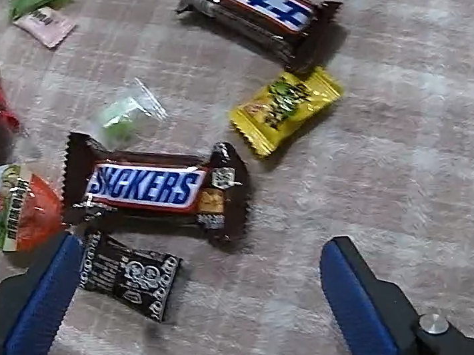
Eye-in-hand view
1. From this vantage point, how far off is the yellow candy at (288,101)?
It's roughly 17.1 centimeters from the lens.
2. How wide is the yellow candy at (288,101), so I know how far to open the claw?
Roughly 2.4 centimeters.
